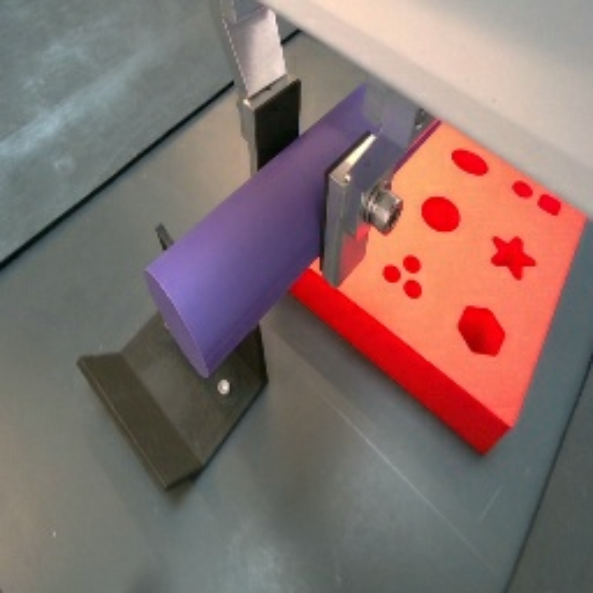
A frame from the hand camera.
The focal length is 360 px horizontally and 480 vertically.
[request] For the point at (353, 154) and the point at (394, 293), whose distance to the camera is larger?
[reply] point at (394, 293)
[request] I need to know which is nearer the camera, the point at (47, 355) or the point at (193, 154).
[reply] point at (47, 355)
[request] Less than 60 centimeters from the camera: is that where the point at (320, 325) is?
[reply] Yes
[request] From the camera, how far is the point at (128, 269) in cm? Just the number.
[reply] 38.5
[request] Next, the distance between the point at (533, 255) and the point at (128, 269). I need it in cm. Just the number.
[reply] 39.2
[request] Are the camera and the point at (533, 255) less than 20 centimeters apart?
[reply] No
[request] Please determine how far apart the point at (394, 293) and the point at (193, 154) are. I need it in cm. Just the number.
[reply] 30.0
